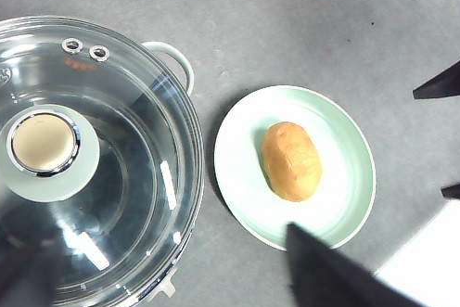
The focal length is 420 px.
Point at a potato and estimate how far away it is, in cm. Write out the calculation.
Position in the image: (292, 166)
Edges: (275, 124), (306, 198)
Apparent span = sqrt((306 - 275)^2 + (198 - 124)^2) = 80 px
Real span ≈ 9.2 cm
Distance from the camera = focal length * real span / apparent span = 420 * 9.2 / 80 = 48.3 cm
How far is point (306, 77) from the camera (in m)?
0.573
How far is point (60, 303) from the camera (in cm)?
31.6
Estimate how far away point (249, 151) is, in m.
0.522
